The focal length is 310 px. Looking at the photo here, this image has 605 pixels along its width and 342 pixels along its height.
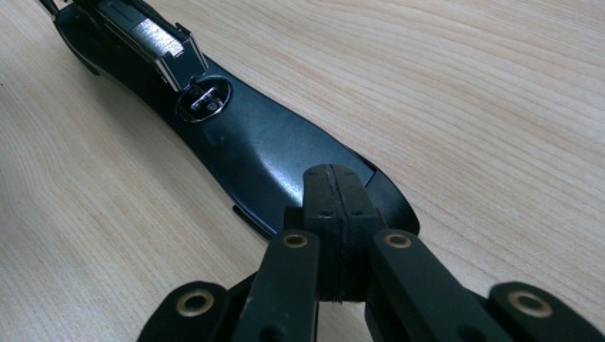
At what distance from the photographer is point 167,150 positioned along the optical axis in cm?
15.3

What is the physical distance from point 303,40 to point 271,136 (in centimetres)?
7.7

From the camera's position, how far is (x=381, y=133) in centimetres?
14.3

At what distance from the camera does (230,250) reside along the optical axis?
0.413 ft

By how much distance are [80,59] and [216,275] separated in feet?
0.51

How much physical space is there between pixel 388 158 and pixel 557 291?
7.5cm

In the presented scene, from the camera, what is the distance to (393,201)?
109 millimetres

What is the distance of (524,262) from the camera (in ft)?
0.36

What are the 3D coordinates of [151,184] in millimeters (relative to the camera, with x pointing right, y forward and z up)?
(-70, 145, -7)

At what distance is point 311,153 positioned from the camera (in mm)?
126

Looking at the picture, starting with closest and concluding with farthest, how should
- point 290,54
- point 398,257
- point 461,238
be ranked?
point 398,257 < point 461,238 < point 290,54

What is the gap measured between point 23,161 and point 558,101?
10.38 inches

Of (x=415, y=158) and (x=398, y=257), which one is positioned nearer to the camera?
(x=398, y=257)

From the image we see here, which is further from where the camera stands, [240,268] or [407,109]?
[407,109]

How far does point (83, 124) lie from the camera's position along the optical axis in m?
0.17

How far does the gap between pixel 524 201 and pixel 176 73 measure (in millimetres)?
148

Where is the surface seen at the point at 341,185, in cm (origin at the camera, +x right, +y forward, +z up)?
(1.1, 8.4, -0.4)

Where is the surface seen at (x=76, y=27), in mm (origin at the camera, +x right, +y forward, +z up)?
(-125, 170, 79)

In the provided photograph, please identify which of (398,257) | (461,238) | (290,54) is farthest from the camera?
(290,54)

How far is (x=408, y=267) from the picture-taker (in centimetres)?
5.7

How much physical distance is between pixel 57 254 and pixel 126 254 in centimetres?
3.2

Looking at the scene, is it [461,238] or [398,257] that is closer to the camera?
[398,257]

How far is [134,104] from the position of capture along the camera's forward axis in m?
0.17
